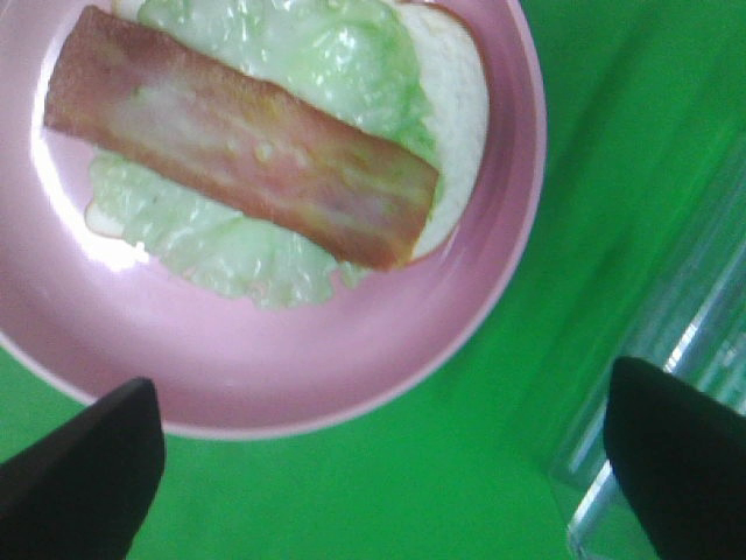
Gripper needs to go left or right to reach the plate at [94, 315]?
left
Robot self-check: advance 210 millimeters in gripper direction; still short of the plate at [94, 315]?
No.
